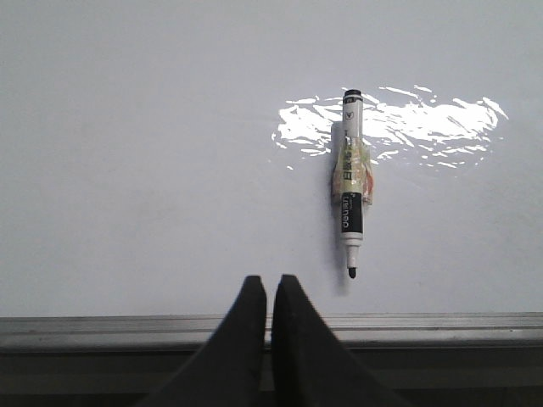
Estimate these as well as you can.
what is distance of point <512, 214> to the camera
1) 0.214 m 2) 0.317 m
2) 0.317 m
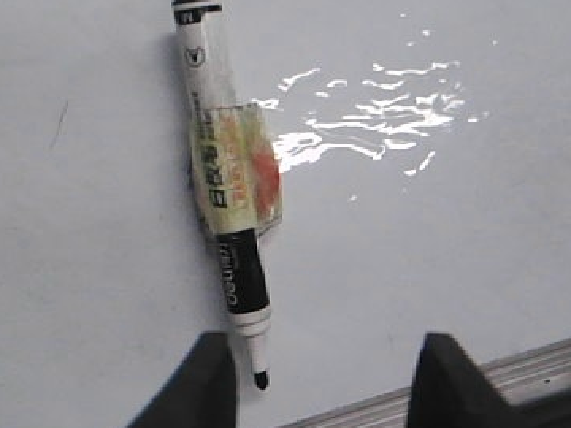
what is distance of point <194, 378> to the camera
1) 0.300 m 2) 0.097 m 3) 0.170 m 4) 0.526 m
2) 0.097 m
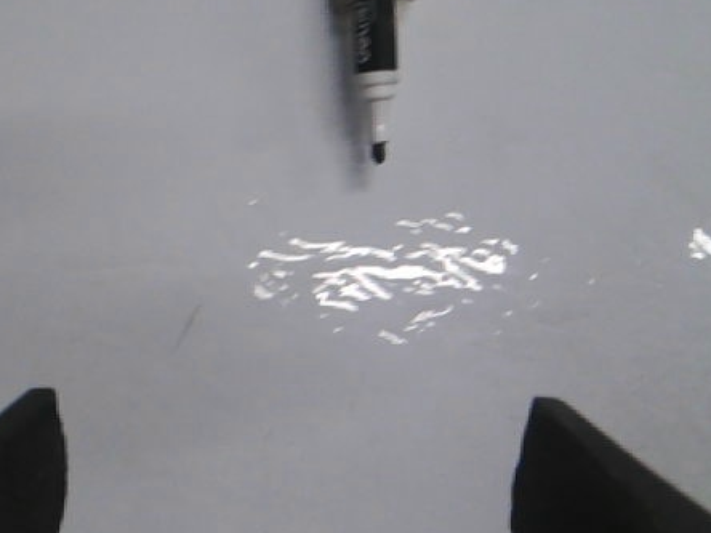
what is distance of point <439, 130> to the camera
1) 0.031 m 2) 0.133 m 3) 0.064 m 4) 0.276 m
4) 0.276 m
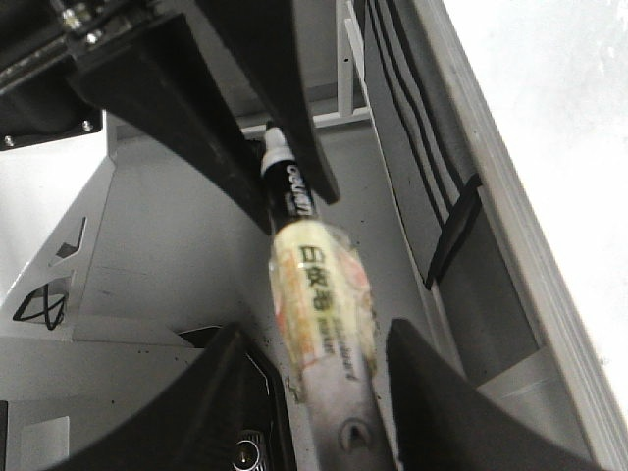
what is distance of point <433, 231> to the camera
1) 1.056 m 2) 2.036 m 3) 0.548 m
3) 0.548 m
